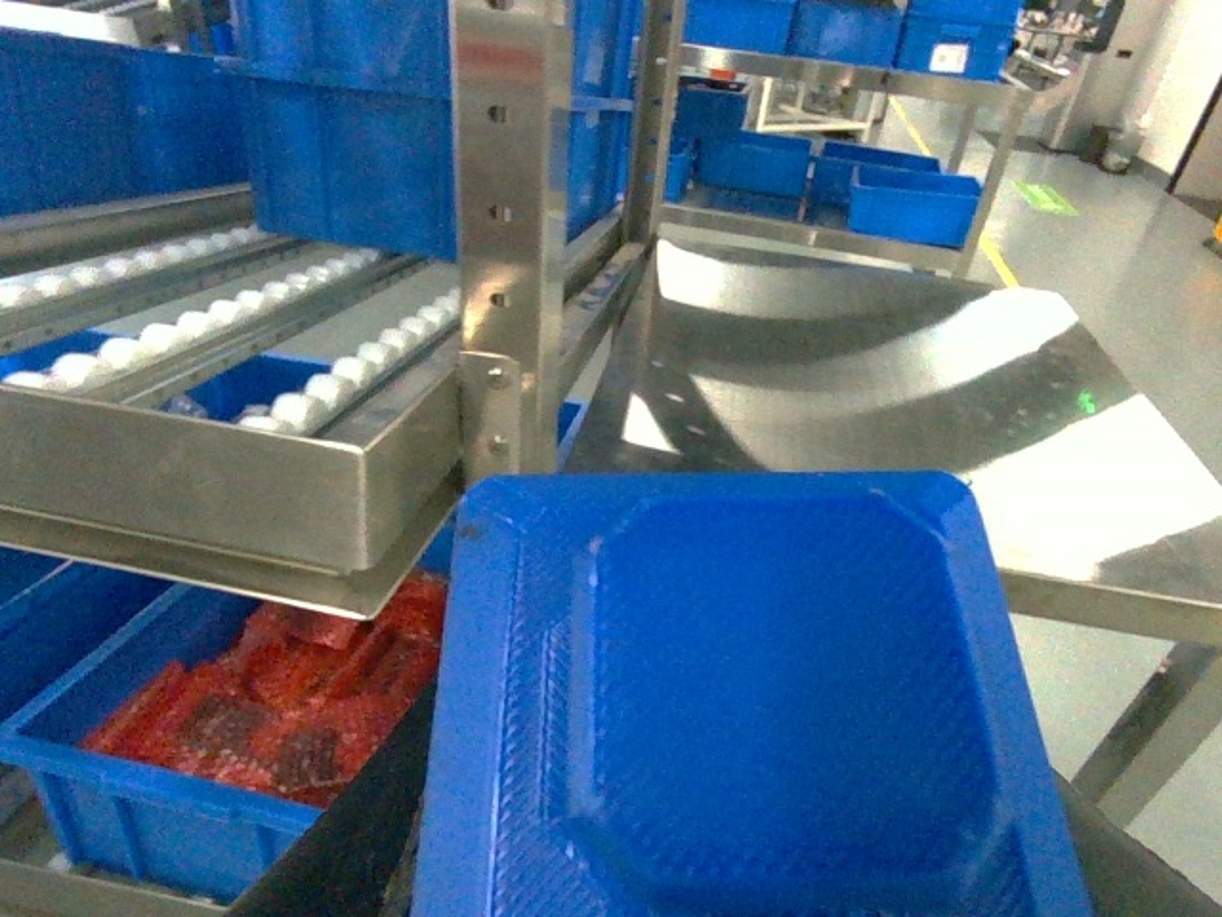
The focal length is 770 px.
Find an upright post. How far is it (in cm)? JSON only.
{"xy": [506, 230], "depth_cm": 41.5}
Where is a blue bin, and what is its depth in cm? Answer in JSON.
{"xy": [134, 812], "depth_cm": 65.0}
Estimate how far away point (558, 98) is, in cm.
39.2
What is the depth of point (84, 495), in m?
0.38
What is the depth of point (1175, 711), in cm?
59.4
